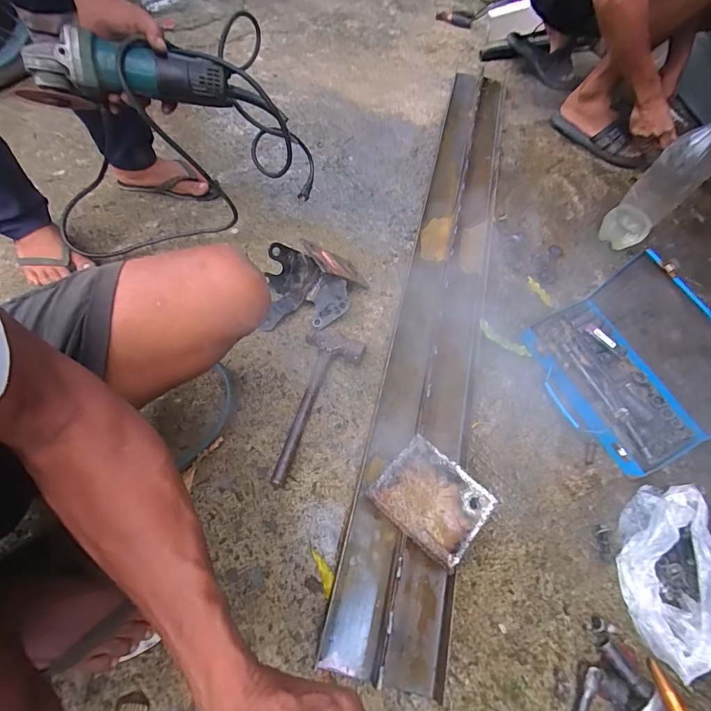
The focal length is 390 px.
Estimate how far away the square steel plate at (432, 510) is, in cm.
54.5
